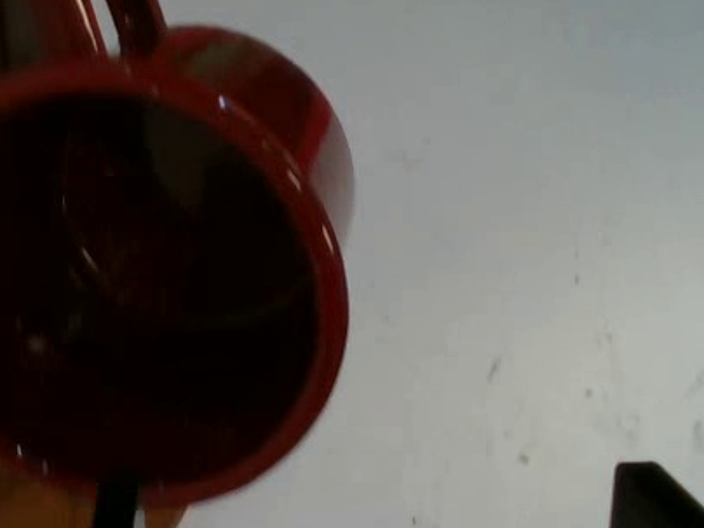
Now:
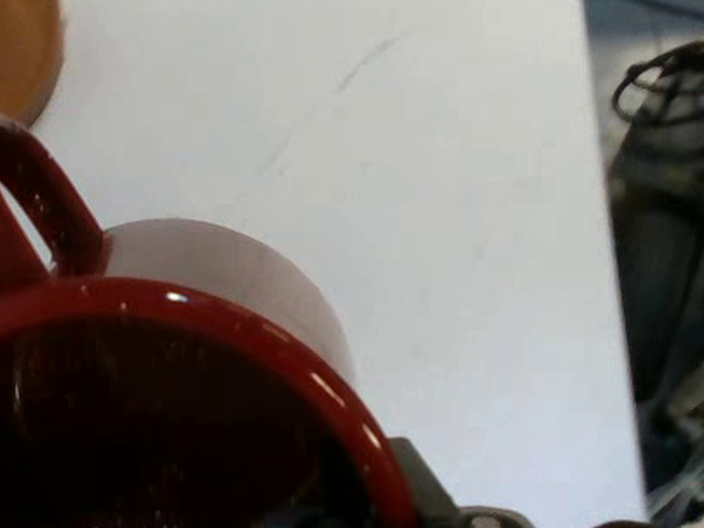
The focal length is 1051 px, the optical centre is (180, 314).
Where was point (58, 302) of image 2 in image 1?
moved
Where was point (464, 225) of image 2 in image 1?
out of view
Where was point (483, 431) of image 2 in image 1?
out of view
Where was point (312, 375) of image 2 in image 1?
moved
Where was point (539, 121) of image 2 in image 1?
out of view
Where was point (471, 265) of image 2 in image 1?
out of view
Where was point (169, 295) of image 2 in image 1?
moved
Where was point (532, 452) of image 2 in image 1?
out of view
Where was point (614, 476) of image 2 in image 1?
out of view
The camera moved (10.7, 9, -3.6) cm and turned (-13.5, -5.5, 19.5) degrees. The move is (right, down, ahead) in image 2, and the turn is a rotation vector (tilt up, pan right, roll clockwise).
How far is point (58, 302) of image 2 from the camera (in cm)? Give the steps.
Same point in image 1: it moved, so can't triangulate
Depth ~ 14.8 cm
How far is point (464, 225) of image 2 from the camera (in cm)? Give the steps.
Same point in image 1: out of view, so can't triangulate
Depth ~ 43.3 cm
